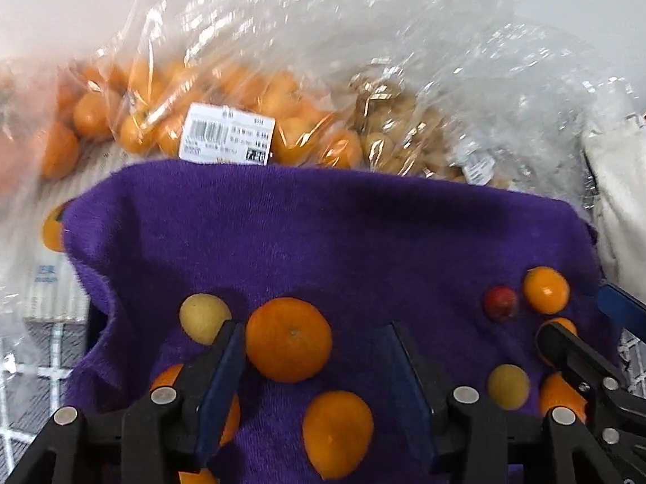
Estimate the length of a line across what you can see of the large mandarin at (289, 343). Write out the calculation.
Real span ~ 3.5 cm
Opposite edges: (289, 298), (289, 383)
Apparent span = 383 - 298 = 85 px
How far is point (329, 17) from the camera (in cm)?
20.1
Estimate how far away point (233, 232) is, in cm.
16.1
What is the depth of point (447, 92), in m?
0.210
